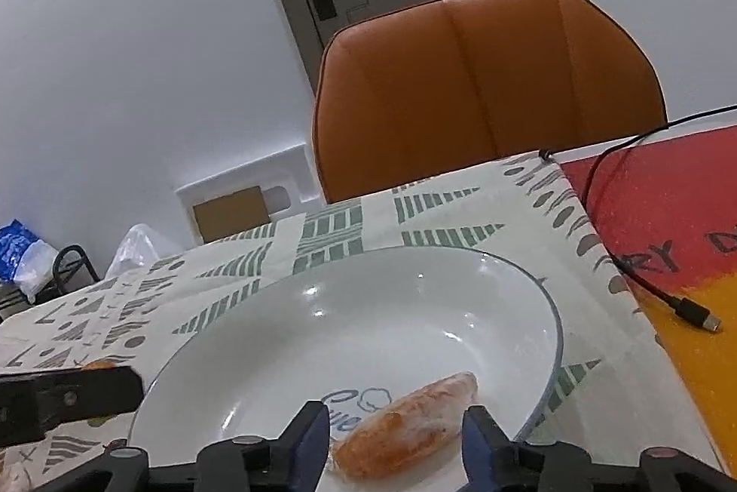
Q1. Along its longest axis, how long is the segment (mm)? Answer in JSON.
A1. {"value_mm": 68}

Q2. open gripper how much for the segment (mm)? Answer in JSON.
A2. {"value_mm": 27}

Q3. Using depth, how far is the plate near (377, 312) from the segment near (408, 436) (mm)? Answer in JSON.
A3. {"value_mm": 109}

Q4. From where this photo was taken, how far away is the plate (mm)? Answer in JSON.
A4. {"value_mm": 320}

